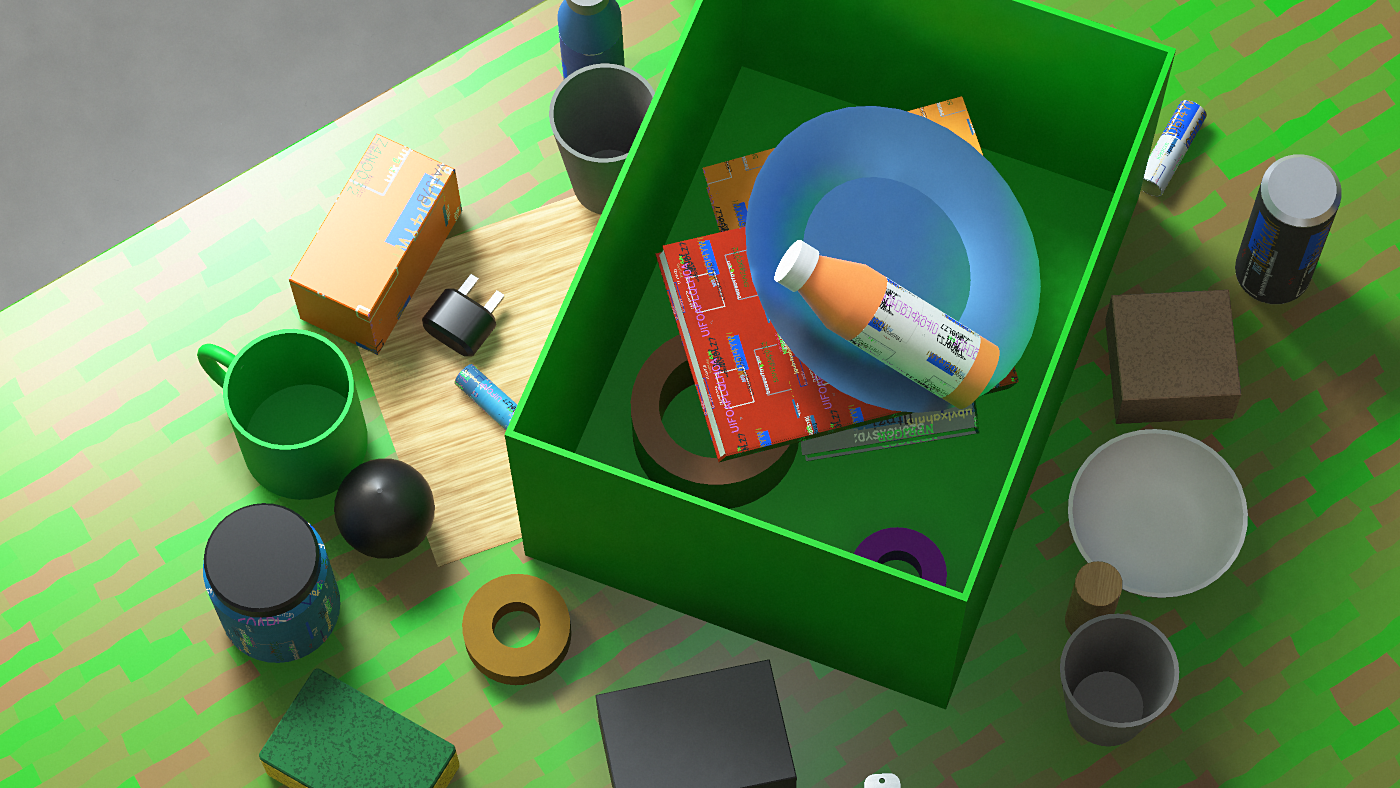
the ball near column 384, row 508 depth from viewpoint (metres) = 2.23
Euclidean the plate near column 896, row 227–point column 990, row 299 (metres) = 0.08
the cup near column 1117, row 677 depth (metres) = 2.25
the plate near column 896, row 227 depth value (metres) = 2.21
the can near column 1287, row 228–the ball near column 384, row 508 distance (metres) = 0.62
the can near column 1287, row 228 depth value (metres) = 2.24
